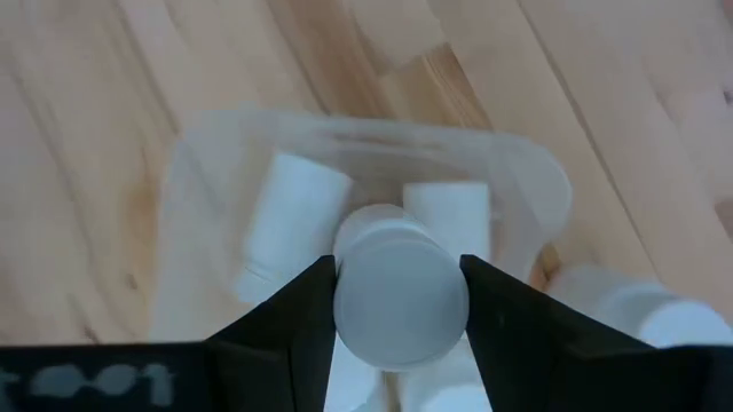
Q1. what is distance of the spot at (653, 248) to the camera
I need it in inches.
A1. 7.9 in

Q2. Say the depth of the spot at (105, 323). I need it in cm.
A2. 21.0 cm

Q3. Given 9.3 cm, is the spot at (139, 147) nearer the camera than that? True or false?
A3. False

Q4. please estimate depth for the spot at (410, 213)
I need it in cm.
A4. 16.1 cm

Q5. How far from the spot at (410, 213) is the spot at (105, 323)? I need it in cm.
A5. 18.6 cm

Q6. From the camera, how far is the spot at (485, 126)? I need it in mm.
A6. 203 mm

